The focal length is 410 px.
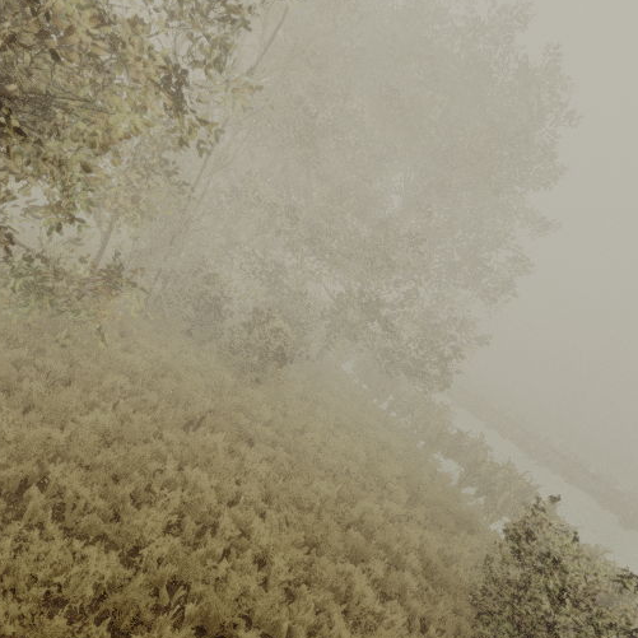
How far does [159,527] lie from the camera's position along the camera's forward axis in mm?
5419

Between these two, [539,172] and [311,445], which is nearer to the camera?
[311,445]

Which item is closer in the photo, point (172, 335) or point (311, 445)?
point (311, 445)

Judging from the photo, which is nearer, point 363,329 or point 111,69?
point 111,69

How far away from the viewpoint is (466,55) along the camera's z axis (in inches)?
571

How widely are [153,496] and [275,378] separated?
278 inches

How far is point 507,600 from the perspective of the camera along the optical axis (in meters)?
6.90

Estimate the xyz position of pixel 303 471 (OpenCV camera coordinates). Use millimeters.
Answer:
(-380, 3609, 9465)

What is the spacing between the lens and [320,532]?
739 cm

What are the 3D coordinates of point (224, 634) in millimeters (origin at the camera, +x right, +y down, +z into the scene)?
(-1241, 4142, 5146)

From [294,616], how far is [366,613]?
144cm

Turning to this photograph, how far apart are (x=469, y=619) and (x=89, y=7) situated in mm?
11034

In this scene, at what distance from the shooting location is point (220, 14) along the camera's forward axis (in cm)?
416

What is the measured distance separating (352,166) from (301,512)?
11.2 meters

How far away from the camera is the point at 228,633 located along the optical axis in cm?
509

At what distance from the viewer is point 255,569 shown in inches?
238

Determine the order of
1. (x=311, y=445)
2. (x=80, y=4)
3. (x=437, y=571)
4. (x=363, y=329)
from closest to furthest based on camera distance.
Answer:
(x=80, y=4) < (x=437, y=571) < (x=311, y=445) < (x=363, y=329)

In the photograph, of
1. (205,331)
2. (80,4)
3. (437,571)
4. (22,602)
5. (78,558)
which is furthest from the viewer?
(205,331)

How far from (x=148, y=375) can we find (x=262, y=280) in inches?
291

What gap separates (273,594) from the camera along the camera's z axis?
5.44 m

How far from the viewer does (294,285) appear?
1564 cm
